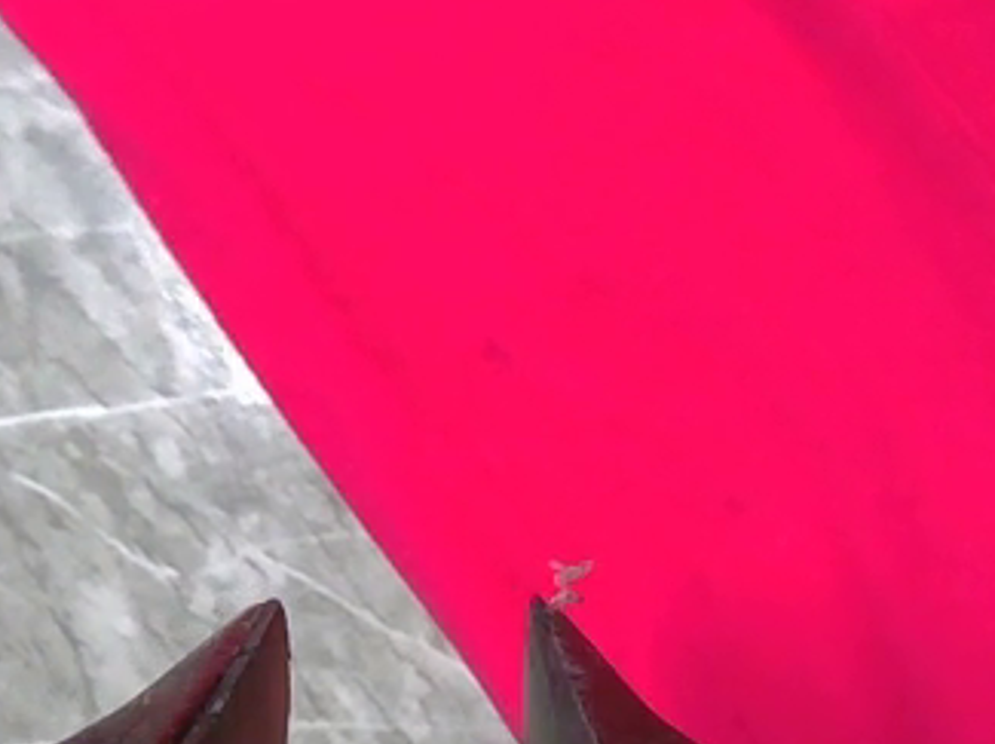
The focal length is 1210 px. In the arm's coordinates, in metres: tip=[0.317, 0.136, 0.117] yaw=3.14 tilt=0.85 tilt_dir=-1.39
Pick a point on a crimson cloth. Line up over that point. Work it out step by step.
Crimson cloth: pixel (809, 194)
Spot straight below the gripper: (521, 556)
Offset right in the image: about 0.056 m
Offset up in the image: about 0.071 m
Image right, in the arm's axes = (cos(yaw), sin(yaw)) = (cos(3.14), sin(3.14)) = (-1.000, 0.002)
Image up, in the arm's axes = (-sin(yaw), cos(yaw)) = (-0.002, -1.000)
Move = offset right * image right + offset up * image up = 0.056 * (-1.000, 0.002) + 0.071 * (-0.002, -1.000) = (-0.056, -0.071) m
Goal = tip + move = (0.317, 0.136) + (-0.056, -0.071) = (0.261, 0.065) m
Length of the move = sqrt((-0.056)^2 + (-0.071)^2) = 0.090 m
Lined up before the move (within 0.02 m)? 0.090 >= 0.02, so no
